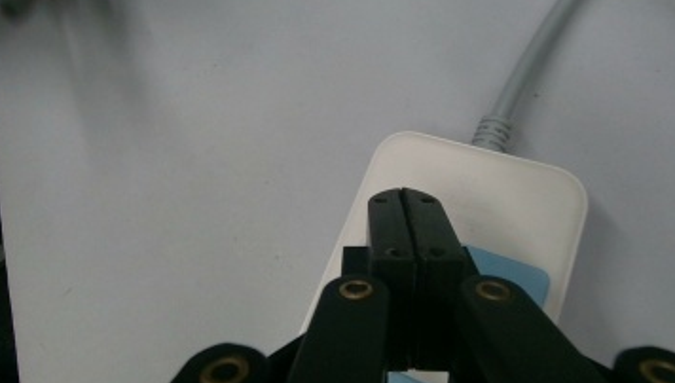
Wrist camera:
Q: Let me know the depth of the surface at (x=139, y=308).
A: About 18.9 cm
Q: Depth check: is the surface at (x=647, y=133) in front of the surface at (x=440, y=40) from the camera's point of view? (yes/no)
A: Yes
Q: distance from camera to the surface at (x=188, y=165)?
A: About 20.8 cm
